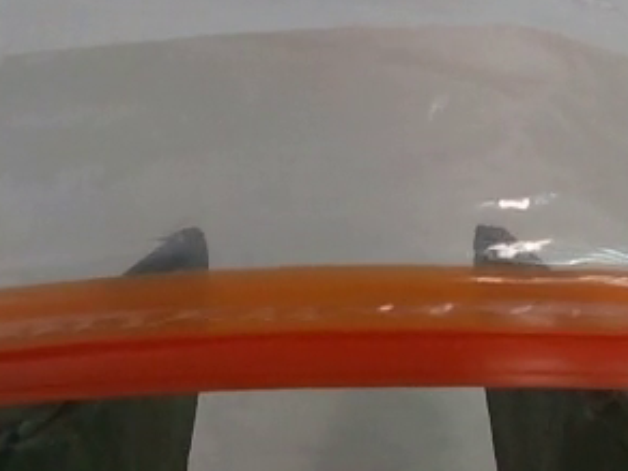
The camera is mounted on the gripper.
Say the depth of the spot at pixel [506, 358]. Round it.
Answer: The spot at pixel [506, 358] sits about 0.08 meters away.
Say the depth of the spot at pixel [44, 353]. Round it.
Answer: The spot at pixel [44, 353] sits about 0.09 meters away.
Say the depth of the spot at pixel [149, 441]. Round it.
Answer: The spot at pixel [149, 441] sits about 0.11 meters away.
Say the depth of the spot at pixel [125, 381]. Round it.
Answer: The spot at pixel [125, 381] sits about 0.09 meters away.
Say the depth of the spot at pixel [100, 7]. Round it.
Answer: The spot at pixel [100, 7] sits about 0.13 meters away.
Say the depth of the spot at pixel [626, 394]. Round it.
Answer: The spot at pixel [626, 394] sits about 0.08 meters away.
